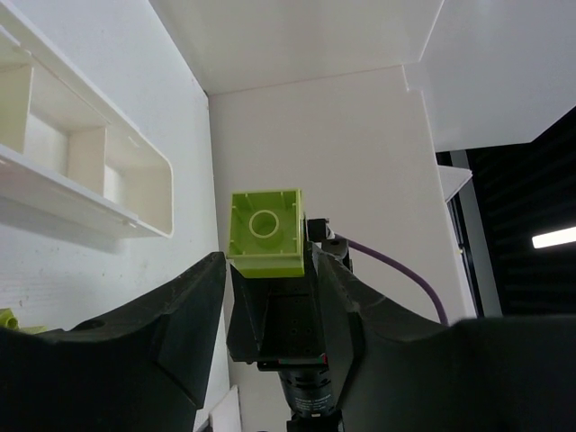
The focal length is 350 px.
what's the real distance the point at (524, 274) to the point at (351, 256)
Approximately 3.061 meters

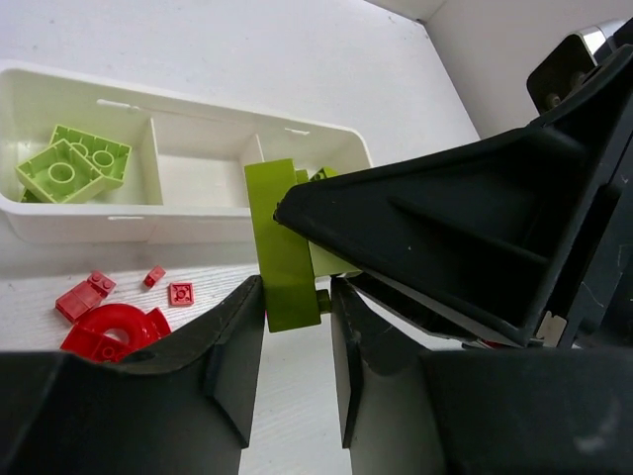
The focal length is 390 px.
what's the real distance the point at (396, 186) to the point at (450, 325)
Approximately 0.070 meters

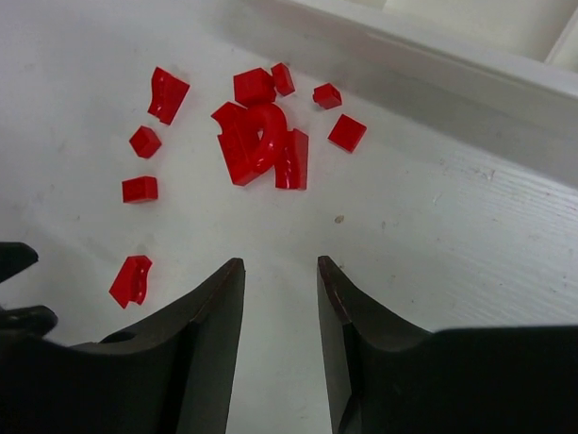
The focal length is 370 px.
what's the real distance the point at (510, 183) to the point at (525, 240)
Approximately 0.027 meters

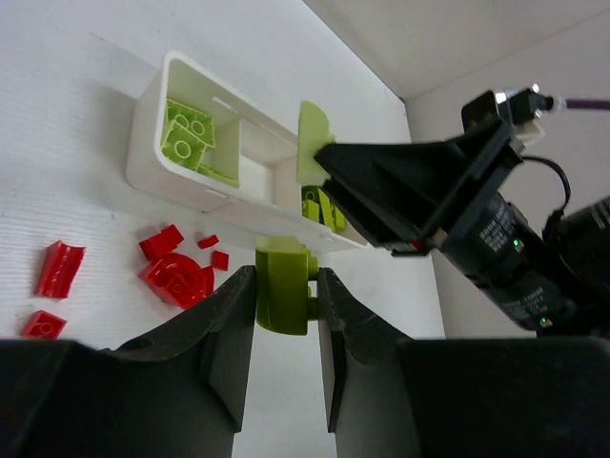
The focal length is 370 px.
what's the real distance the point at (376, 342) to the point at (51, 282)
Approximately 0.225 meters

